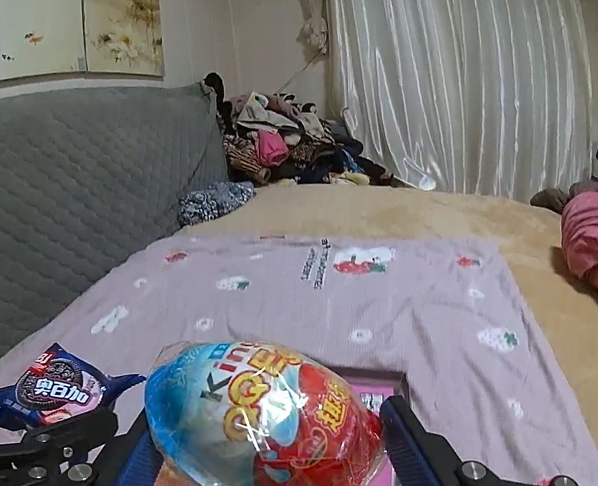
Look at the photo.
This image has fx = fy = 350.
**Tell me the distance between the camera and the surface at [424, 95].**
2230 mm

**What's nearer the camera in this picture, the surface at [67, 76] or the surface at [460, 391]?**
the surface at [460, 391]

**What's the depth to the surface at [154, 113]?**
1259 mm

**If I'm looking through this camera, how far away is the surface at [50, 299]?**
694 mm

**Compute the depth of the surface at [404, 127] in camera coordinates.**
2324 mm

